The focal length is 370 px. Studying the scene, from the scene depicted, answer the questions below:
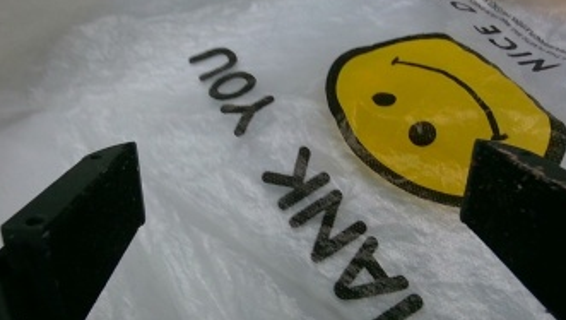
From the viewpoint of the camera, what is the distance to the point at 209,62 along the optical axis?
24.2 cm

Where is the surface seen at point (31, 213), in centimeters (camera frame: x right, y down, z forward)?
(-4.5, 0.9, 6.4)

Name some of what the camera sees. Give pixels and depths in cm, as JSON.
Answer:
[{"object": "smiley", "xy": [433, 112], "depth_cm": 20.4}, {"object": "black lettering", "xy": [324, 214], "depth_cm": 17.6}]

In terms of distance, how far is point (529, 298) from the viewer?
156 mm

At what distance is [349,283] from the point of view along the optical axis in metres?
0.160

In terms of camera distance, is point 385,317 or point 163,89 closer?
point 385,317

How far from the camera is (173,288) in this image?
160 mm

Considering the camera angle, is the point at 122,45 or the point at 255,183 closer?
the point at 255,183

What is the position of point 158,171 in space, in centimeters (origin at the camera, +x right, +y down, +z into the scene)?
(-6.6, 0.6, 19.4)

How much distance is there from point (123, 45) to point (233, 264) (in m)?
0.181

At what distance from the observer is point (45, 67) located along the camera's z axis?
234 mm

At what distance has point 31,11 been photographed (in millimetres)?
210

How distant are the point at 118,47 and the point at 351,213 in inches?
7.78

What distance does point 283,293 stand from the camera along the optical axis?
0.158 metres

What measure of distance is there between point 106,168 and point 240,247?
0.319 feet

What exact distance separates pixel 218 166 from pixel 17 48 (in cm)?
14.6

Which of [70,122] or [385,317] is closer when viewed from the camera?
[385,317]

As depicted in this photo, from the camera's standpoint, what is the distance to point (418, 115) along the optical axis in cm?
20.3
